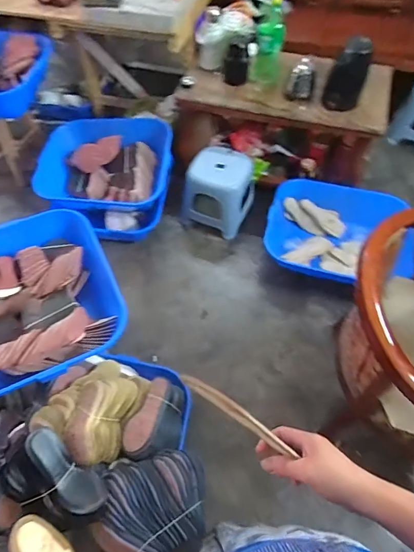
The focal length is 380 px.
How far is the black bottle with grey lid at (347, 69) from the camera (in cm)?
146.7
